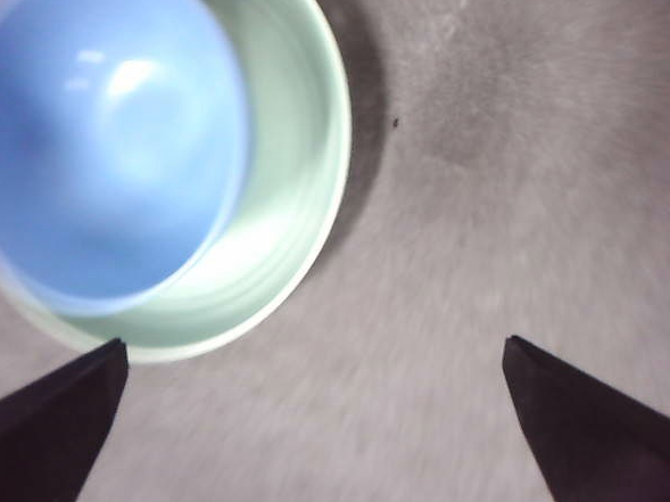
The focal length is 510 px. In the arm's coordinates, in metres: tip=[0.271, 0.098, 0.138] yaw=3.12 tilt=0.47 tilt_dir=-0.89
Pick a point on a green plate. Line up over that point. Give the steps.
Green plate: at (276, 26)
Going straight down, the gripper lands at: (393, 292)
Offset right in the picture: about -0.056 m
Offset up in the picture: about 0.122 m
Picture right, in the arm's axes = (cos(yaw), sin(yaw)) = (cos(3.12), sin(3.12)) = (-1.000, 0.022)
Picture up, in the arm's axes = (-sin(yaw), cos(yaw)) = (-0.022, -1.000)
Move = offset right * picture right + offset up * picture up = -0.056 * (-1.000, 0.022) + 0.122 * (-0.022, -1.000) = (0.053, -0.123) m
New position = tip + move = (0.271, 0.098) + (0.053, -0.123) = (0.324, -0.025) m
Distance to move = sqrt(0.053^2 + (-0.123)^2) = 0.134 m
Lined up already (within 0.02 m)? 0.134 >= 0.02, so no
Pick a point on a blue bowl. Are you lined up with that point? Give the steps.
Blue bowl: at (102, 129)
Going straight down, the gripper lands at: (393, 292)
Offset right in the picture: about -0.148 m
Offset up in the picture: about 0.077 m
Picture right, in the arm's axes = (cos(yaw), sin(yaw)) = (cos(3.12), sin(3.12)) = (-1.000, 0.022)
Picture up, in the arm's axes = (-sin(yaw), cos(yaw)) = (-0.022, -1.000)
Move = offset right * picture right + offset up * picture up = -0.148 * (-1.000, 0.022) + 0.077 * (-0.022, -1.000) = (0.146, -0.080) m
New position = tip + move = (0.271, 0.098) + (0.146, -0.080) = (0.417, 0.018) m
Distance to move = sqrt(0.146^2 + (-0.080)^2) = 0.166 m
Lined up (within 0.02 m)? 0.166 >= 0.02, so no
